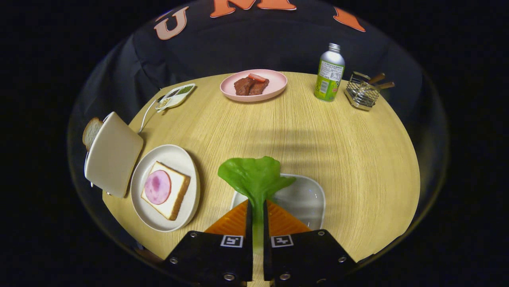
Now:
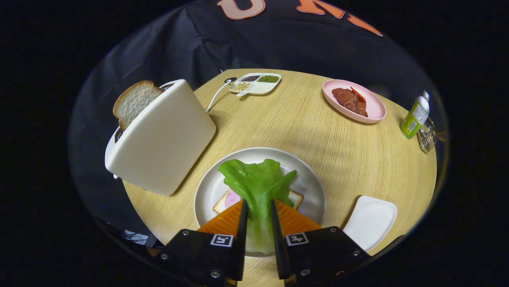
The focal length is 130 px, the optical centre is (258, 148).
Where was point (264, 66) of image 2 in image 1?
[193, 77]
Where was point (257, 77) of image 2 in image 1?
[177, 91]
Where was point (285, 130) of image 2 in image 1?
[185, 130]
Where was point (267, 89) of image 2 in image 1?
[180, 100]
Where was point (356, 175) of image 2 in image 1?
[243, 152]
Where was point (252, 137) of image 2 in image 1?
[164, 142]
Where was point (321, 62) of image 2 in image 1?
[234, 60]
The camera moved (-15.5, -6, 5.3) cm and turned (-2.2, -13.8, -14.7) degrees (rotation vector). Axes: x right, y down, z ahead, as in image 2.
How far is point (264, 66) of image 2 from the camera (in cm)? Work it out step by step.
Same point in image 1: (193, 77)
Lens distortion: too large to triangulate
Depth ≈ 64.6 cm
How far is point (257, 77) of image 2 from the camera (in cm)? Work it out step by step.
Same point in image 1: (177, 91)
Lens distortion: too large to triangulate
Depth ≈ 43.3 cm
